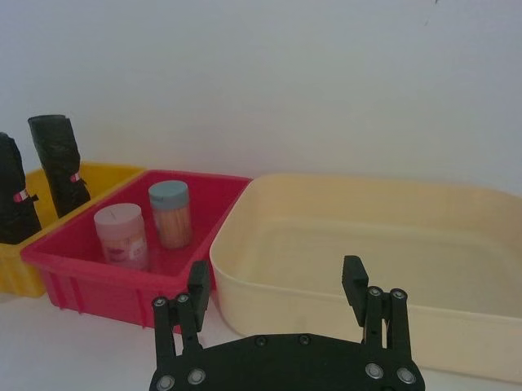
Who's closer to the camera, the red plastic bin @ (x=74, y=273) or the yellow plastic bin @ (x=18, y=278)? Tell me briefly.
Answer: I'd say the red plastic bin.
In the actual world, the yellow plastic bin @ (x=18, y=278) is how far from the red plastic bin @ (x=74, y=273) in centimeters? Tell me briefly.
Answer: Estimated: 10.5 centimetres.
